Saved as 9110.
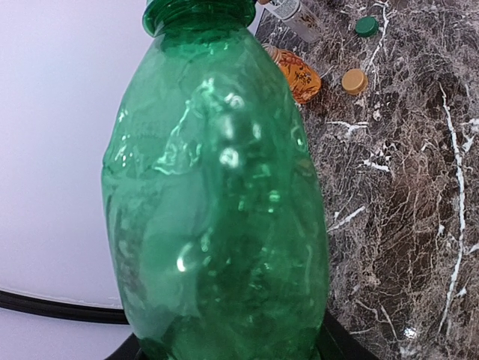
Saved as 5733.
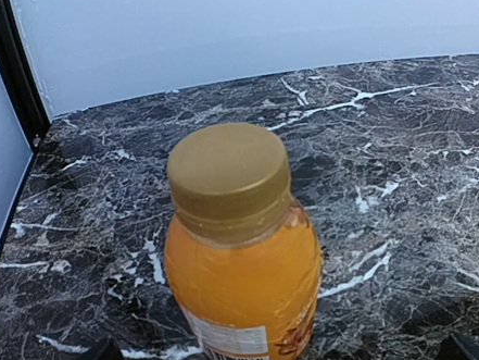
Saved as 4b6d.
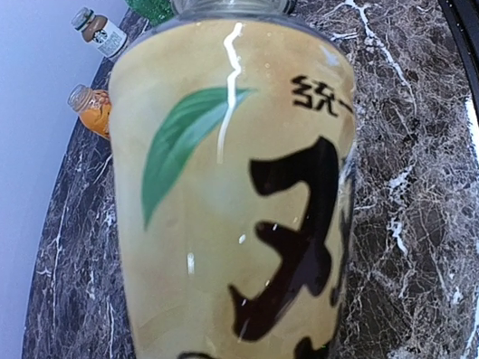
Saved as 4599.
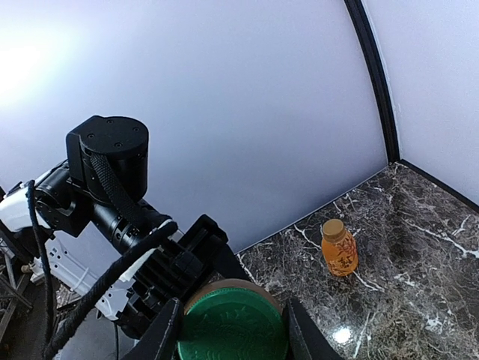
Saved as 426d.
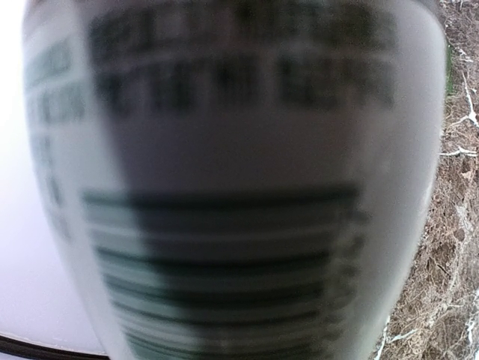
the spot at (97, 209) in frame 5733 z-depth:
282 millimeters
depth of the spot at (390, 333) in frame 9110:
211 millimeters
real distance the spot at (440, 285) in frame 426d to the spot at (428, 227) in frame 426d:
77 millimeters
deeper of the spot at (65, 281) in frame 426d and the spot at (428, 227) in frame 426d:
the spot at (65, 281) in frame 426d
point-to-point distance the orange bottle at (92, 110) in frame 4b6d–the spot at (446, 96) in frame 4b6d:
431 millimeters
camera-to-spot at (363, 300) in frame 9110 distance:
251 millimeters
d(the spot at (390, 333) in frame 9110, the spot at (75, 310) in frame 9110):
610 millimeters
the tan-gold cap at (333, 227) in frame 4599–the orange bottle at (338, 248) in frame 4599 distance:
39 millimeters
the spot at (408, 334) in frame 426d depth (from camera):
218 millimeters
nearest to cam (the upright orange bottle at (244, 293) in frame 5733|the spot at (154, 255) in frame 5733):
the upright orange bottle at (244, 293) in frame 5733
